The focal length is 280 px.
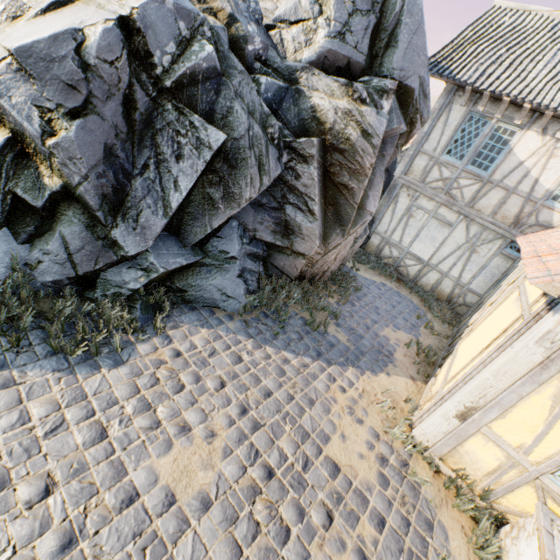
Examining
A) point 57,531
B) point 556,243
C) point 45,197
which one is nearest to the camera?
point 57,531

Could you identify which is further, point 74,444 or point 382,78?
point 382,78

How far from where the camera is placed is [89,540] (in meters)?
2.34

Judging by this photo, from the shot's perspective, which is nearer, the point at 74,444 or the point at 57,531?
the point at 57,531

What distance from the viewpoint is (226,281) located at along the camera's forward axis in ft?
17.6

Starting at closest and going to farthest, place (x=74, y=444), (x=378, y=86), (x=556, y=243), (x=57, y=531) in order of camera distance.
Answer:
1. (x=57, y=531)
2. (x=74, y=444)
3. (x=556, y=243)
4. (x=378, y=86)

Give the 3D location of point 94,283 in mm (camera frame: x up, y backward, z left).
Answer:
(-63, -4457, 2946)

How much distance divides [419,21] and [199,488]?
28.8 ft

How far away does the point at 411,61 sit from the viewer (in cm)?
586

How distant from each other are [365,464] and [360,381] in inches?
59.1

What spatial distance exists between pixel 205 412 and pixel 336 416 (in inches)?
78.9

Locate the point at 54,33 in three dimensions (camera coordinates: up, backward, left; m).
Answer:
(3.01, -3.42, 2.75)

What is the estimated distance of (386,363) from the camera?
5887 millimetres

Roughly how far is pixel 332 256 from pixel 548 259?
4.06 metres

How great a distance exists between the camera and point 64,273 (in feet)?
13.5

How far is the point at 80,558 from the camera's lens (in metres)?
2.25

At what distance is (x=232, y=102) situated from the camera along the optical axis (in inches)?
187

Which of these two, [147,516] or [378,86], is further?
[378,86]

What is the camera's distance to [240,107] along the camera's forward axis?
476cm

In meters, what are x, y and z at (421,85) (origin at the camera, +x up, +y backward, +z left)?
(4.30, -6.18, -3.12)

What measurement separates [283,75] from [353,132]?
172 centimetres

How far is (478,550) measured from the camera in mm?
3408

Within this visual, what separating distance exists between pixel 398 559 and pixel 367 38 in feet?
26.5
